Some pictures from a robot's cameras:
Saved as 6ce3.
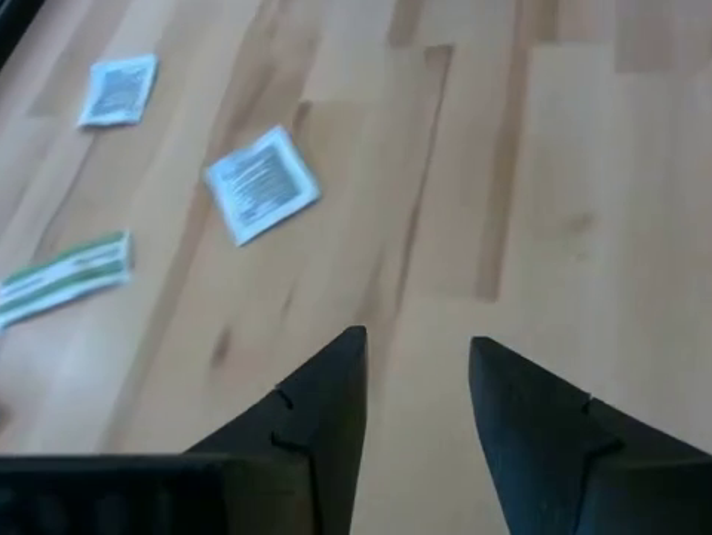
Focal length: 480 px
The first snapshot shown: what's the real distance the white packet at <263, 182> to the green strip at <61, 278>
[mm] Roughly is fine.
131 millimetres
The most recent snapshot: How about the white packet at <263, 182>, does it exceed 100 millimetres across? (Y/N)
N
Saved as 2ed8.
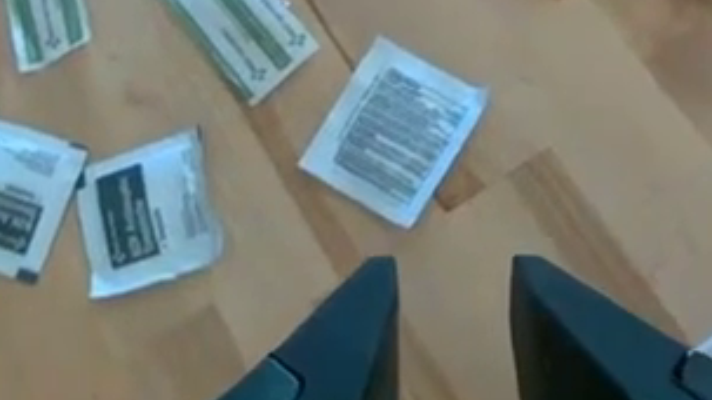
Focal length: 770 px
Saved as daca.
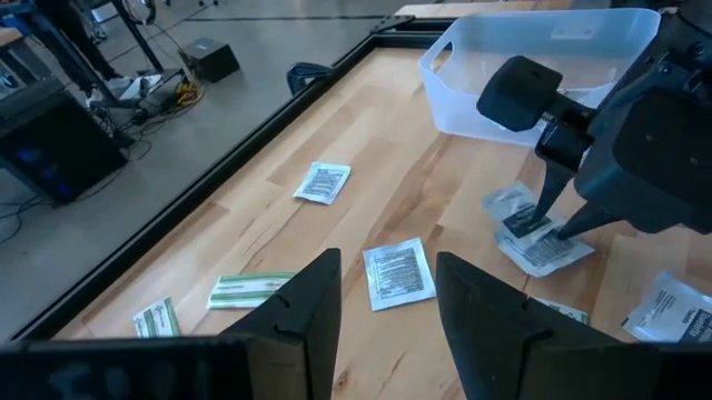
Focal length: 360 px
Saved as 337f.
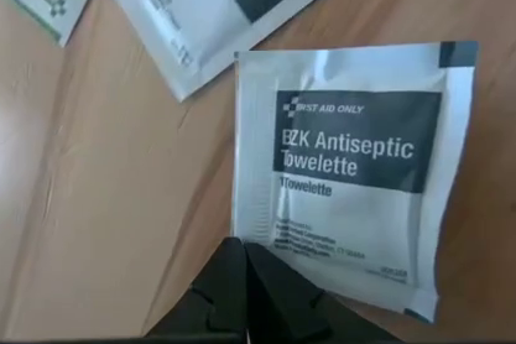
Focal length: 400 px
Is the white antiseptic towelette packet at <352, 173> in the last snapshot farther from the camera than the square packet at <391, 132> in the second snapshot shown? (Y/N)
N
